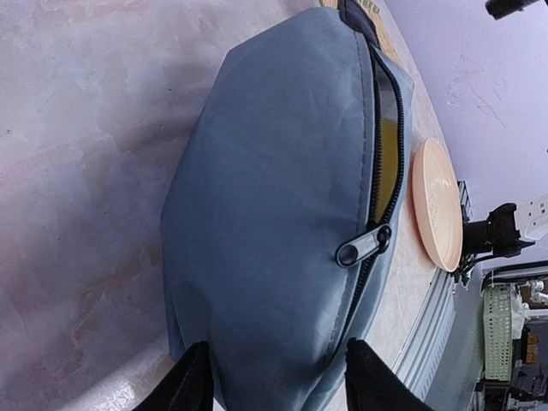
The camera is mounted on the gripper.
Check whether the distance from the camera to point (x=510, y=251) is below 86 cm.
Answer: yes
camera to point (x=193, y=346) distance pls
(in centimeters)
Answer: 8.6 cm
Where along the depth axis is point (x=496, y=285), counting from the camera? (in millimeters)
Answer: 668 mm
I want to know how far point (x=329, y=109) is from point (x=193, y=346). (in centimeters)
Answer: 8.6 cm
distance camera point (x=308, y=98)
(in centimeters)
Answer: 9.4 cm
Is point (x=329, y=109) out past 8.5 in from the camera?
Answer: no
